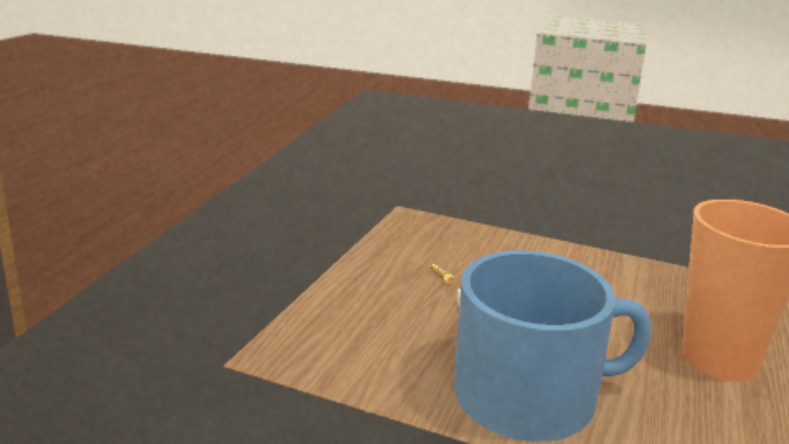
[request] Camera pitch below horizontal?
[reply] 25 deg
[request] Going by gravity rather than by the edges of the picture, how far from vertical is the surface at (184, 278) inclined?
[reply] 90 deg
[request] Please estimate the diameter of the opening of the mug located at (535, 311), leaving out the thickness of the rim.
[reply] 7.7cm
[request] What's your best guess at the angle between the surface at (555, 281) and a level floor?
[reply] 90 deg
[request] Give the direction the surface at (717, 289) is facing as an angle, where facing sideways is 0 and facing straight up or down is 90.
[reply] 6 deg
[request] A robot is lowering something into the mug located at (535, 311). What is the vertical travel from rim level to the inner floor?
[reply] 7.0cm
